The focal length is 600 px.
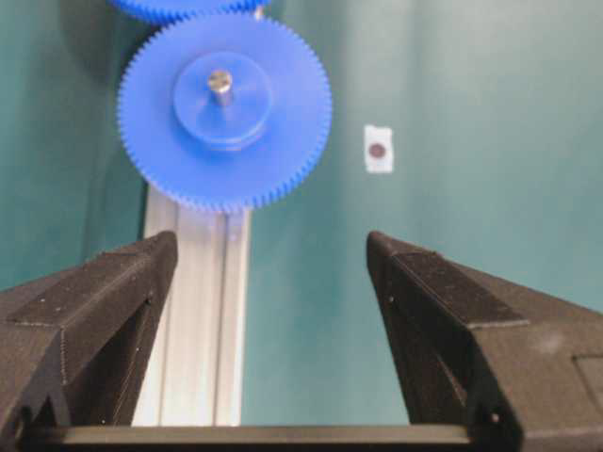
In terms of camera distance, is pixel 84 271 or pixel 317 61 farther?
pixel 317 61

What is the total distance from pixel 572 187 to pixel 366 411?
19.2cm

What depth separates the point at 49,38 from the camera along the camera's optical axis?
0.416 metres

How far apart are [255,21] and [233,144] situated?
0.273 feet

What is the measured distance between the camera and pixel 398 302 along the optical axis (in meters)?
0.140

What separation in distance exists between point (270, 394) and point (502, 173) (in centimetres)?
20.0

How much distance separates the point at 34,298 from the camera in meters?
0.104

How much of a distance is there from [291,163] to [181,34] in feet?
0.338

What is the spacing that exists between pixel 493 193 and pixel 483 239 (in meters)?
0.032

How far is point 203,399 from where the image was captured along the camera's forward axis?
0.341m

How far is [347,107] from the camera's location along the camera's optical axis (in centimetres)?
39.5

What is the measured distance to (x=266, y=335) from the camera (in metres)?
0.352

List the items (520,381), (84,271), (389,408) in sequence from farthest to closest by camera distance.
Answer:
(389,408) → (84,271) → (520,381)

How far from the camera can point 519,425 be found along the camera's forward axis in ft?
0.277

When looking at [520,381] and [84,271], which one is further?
[84,271]

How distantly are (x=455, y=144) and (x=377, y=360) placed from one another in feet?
0.484

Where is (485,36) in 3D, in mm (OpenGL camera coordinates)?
(133, 127, -408)

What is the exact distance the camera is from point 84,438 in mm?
87

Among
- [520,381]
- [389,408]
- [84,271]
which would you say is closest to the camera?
[520,381]

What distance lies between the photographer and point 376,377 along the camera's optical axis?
13.61 inches

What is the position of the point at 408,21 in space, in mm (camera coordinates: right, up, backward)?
(81, 138, -410)

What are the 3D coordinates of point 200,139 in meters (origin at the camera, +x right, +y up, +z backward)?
(-0.048, 0.044, -0.321)

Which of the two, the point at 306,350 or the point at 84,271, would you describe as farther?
the point at 306,350
